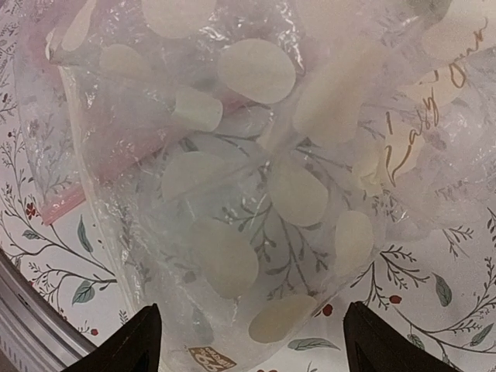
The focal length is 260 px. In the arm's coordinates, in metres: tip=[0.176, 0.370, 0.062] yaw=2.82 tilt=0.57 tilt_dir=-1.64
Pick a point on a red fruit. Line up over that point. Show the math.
Red fruit: at (395, 300)
Spot straight below the gripper: (266, 285)
Error right in the image ≈ 0.077 m
Error up in the image ≈ -0.014 m
Image right, in the arm's axes = (cos(yaw), sin(yaw)) = (cos(2.82), sin(2.82)) = (-0.949, 0.316)
Image up, in the arm's axes = (-sin(yaw), cos(yaw)) = (-0.316, -0.949)
Move = error right × image right + error up × image up = 0.077 × (-0.949, 0.316) + (-0.014) × (-0.316, -0.949) = (-0.069, 0.038) m
New position = tip + move = (0.176, 0.370) + (-0.069, 0.038) = (0.107, 0.408) m
Length of the move = √((-0.069)² + 0.038²) = 0.079 m
Lined up to begin with (within 0.02 m)? 0.079 ≥ 0.02, so no
